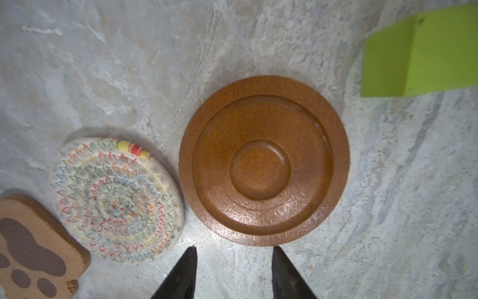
[request] If this photo were printed as a transparency, would the cream woven round appear on the right or left when viewed face-down?
A. right
B. left
[reply] A
[request] Going by the picture, should the cream woven round be shifted left or right to make it less off-centre?
A. left
B. right
[reply] B
[request] To switch this shot from landscape to portrait, suppose you rotate it a quarter turn to the left, counterclockwise. Would the brown wooden disc then sit above or below the lime green block at column 420, row 58?
A. above
B. below
[reply] B
[request] If this photo were flipped upside down, would the brown wooden disc appear below the cream woven round?
A. no
B. yes
[reply] B
[request] If the image is cropped to the columns between its left edge and the lime green block at column 420, row 58's center, is the brown wooden disc's center inside the crop?
A. yes
B. no
[reply] A
[request] If this photo were converted to a disparity image with closer points shown lighter, which would be darker, the lime green block at column 420, row 58 or the brown wooden disc?
A. the lime green block
B. the brown wooden disc
[reply] B
